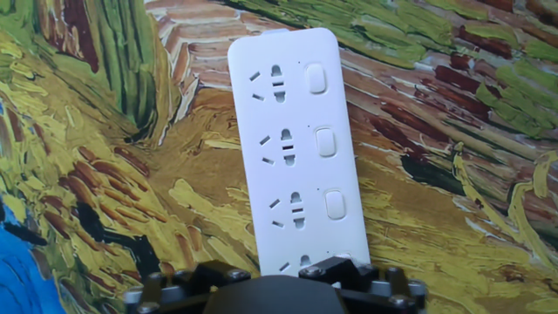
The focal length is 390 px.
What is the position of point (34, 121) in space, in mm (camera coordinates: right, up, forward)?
(-167, 21, 267)

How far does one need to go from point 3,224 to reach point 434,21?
0.332m

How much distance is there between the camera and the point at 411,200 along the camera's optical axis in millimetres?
288

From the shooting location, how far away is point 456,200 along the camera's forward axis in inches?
11.43

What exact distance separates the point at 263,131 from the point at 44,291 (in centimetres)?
18.5

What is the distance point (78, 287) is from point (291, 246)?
149 mm

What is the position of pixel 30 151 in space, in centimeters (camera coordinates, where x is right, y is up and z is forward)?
(-16.9, 0.1, 26.7)

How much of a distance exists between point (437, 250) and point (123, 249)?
0.223 m

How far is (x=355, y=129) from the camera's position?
0.284m

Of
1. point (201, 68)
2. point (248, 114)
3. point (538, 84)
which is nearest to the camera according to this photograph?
point (248, 114)

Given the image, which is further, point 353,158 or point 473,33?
point 473,33

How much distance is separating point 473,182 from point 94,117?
0.274m

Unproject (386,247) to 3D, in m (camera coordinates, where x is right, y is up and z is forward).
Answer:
(0.076, -0.068, 0.286)

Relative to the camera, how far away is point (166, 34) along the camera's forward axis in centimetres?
27.2

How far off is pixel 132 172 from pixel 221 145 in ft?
0.210

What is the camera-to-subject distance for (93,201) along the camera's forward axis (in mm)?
270

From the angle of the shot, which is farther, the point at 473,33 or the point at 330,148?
the point at 473,33

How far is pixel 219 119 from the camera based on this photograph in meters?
0.276

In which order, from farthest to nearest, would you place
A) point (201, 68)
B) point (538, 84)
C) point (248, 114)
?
point (538, 84) > point (201, 68) > point (248, 114)

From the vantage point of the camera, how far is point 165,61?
0.273 meters

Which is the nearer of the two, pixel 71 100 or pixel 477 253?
pixel 71 100

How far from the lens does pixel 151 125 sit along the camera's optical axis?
0.272m

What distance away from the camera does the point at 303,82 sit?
0.825 ft
